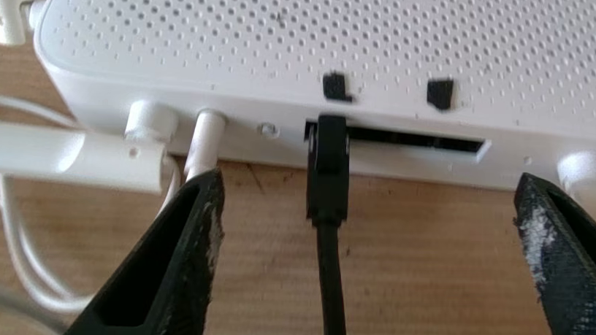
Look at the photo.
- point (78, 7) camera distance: 15.0 centimeters.
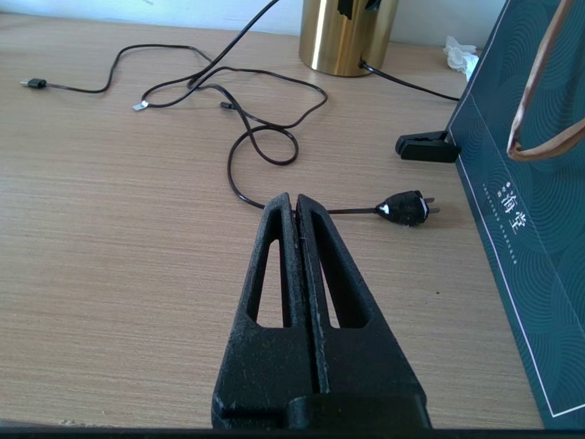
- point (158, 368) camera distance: 25.9 centimeters.
